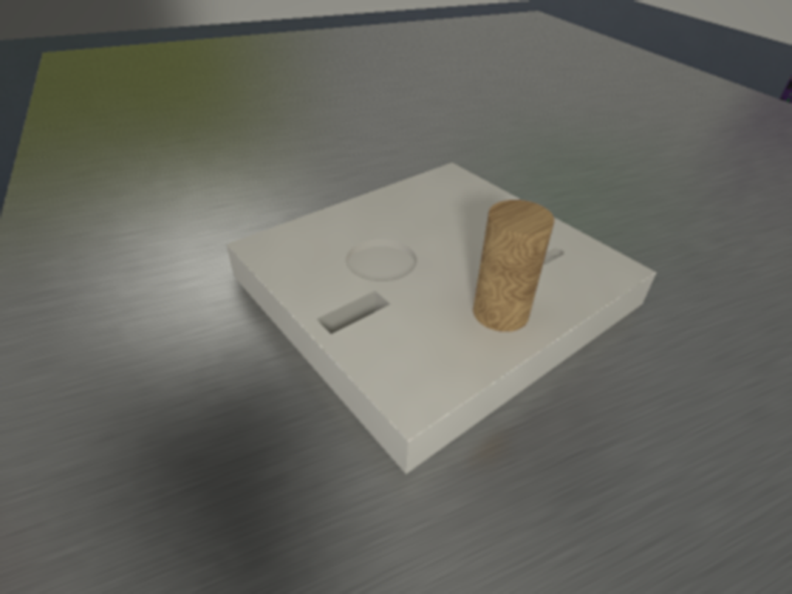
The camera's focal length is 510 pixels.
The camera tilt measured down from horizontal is 41°.
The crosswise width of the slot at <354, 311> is 0.6 inches.
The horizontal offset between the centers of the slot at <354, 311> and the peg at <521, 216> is 3.5 inches.
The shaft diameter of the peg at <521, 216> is 1.3 inches.
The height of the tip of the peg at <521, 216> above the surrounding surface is 2.7 inches.
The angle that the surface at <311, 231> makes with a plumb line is 90°.
